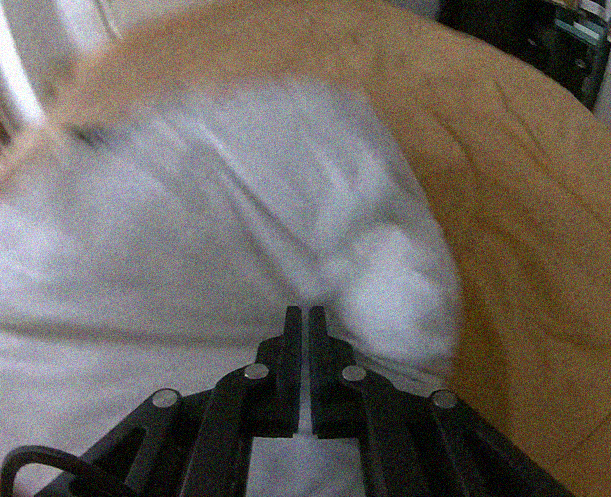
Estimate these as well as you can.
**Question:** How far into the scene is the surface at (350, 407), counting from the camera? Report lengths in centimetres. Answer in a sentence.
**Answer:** The range from the camera to the surface at (350, 407) is 6.6 cm.

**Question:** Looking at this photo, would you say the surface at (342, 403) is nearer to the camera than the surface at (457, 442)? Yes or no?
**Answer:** No

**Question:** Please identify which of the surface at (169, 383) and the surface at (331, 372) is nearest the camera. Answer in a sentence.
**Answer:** Looking at the surface at (169, 383) and the surface at (331, 372), what sits nearer the lens is the surface at (331, 372).

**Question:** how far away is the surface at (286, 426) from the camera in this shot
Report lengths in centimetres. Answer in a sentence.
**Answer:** The distance from the camera to the surface at (286, 426) comes out to 6.2 cm.

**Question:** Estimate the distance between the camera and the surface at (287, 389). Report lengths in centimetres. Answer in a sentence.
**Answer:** From where the picture was taken, the surface at (287, 389) is about 7.1 cm away.

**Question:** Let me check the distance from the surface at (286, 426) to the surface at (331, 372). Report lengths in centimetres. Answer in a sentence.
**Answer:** The vector from the surface at (286, 426) to the surface at (331, 372) has a length of 2.1 cm.

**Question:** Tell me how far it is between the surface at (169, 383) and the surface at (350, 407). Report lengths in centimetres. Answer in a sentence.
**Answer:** The distance separating the surface at (169, 383) and the surface at (350, 407) is roughly 8.9 cm.

